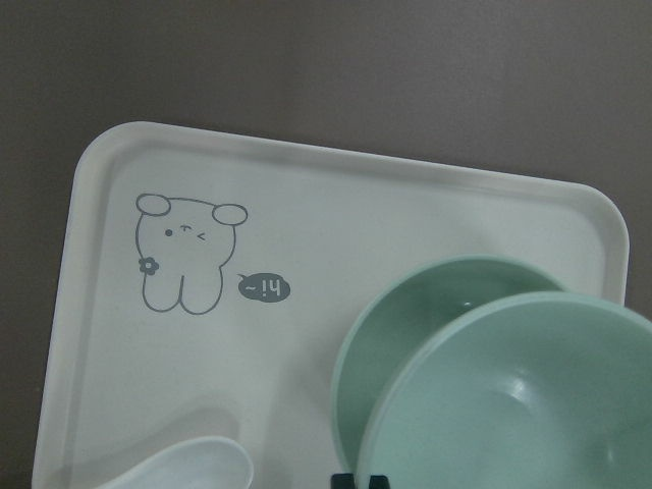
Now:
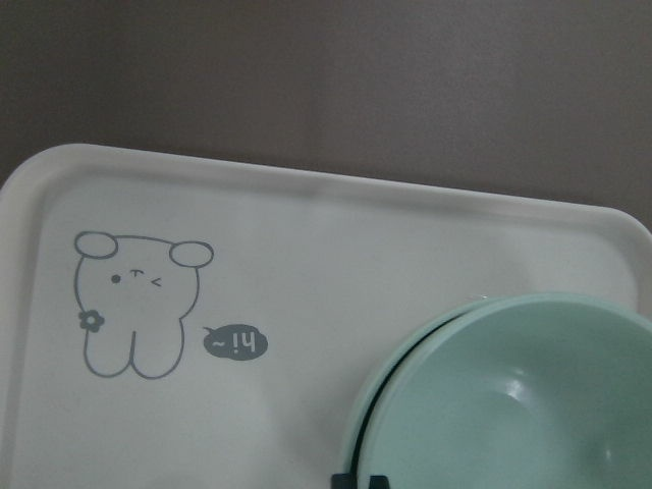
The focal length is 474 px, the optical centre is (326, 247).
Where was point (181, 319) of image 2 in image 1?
[221, 267]
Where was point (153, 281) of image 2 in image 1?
[198, 235]
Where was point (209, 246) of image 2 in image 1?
[244, 208]
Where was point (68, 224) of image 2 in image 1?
[131, 187]
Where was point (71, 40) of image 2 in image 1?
[135, 37]
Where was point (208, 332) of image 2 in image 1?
[242, 278]
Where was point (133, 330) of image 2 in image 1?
[182, 274]
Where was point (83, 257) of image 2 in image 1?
[142, 214]
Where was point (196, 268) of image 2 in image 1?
[233, 226]
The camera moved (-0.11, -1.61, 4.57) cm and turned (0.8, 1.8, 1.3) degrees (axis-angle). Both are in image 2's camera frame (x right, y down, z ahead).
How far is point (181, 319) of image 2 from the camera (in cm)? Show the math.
Match in image 1: (221, 267)
Lens distortion: small
Corrected for the turn = (221, 267) rotated by (-0.8, -1.8, -1.3) degrees = (206, 276)
Parallax in y = 276 - 319 = -43 px
Pixels from centre = 276 - 247 = 29 px
Depth = (focal length * move down - pixels from centre * move ahead) / parallax = (474 * (-1.61) - 29 * 4.57) / (-43) = (-763.14 - 132.53) / (-43) = -895.67 / (-43) = 20.8 cm
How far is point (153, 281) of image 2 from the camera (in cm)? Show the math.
Match in image 1: (198, 235)
Lens distortion: small
Corrected for the turn = (198, 235) rotated by (-0.8, -1.8, -1.3) degrees = (182, 245)
Parallax in y = 245 - 281 = -36 px
Pixels from centre = 245 - 247 = -2 px
Depth = (focal length * move down - pixels from centre * move ahead) / parallax = (474 * (-1.61) - (-2) * 4.57) / (-36) = (-763.14 - (-9.14)) / (-36) = -754 / (-36) = 20.9 cm
